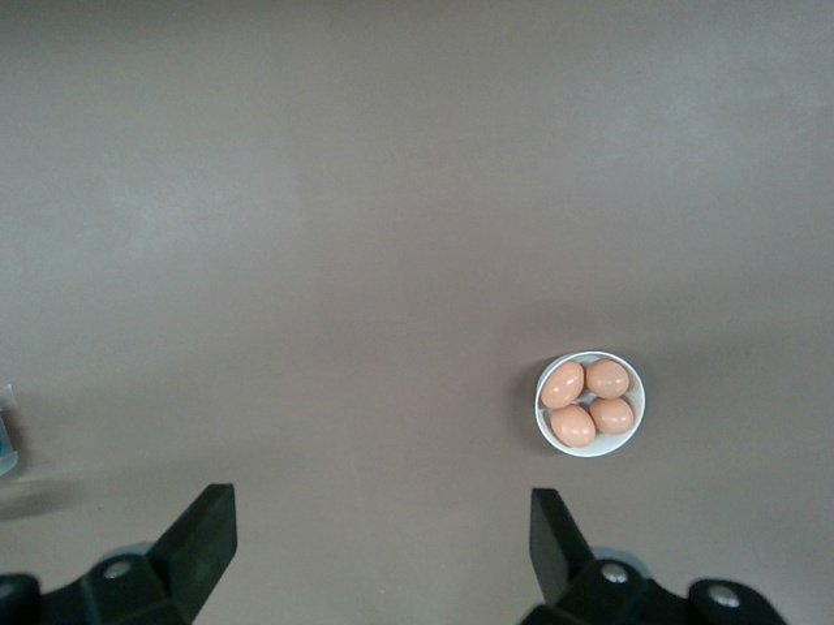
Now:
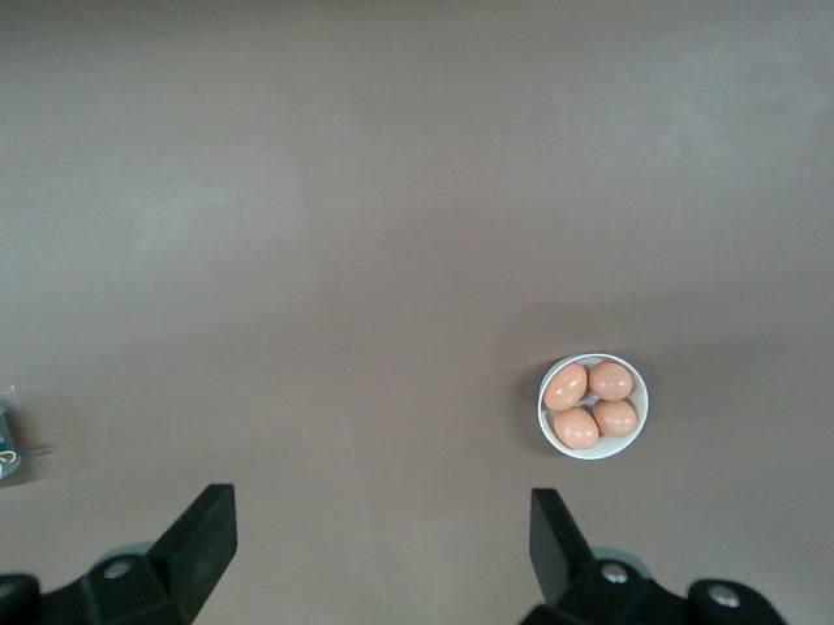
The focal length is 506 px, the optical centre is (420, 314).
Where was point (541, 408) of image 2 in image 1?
[538, 406]
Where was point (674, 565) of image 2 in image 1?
[674, 565]
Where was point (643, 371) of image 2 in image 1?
[639, 369]
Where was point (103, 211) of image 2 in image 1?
[100, 209]
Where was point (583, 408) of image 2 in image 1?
[580, 405]
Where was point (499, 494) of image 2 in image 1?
[497, 491]
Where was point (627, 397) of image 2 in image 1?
[624, 395]
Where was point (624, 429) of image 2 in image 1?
[621, 426]
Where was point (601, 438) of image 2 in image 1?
[598, 435]
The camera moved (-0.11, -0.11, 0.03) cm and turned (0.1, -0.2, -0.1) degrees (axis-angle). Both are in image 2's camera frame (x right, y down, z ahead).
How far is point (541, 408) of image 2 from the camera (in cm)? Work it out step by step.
Match in image 1: (538, 406)
Lens distortion: small
With the camera's turn undone = (538, 406) rotated by (-0.1, 0.2, 0.1) degrees = (540, 407)
Disparity in x = 540 - 541 = -1 px, too small to triangulate
Depth by eye ~ 56.4 cm
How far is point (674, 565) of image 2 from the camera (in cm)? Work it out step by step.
Match in image 1: (674, 565)
Lens distortion: small
With the camera's turn undone = (674, 565) rotated by (-0.1, 0.2, 0.1) degrees = (676, 567)
Disparity in x = 676 - 674 = 2 px, too small to triangulate
Depth by eye ~ 61.9 cm
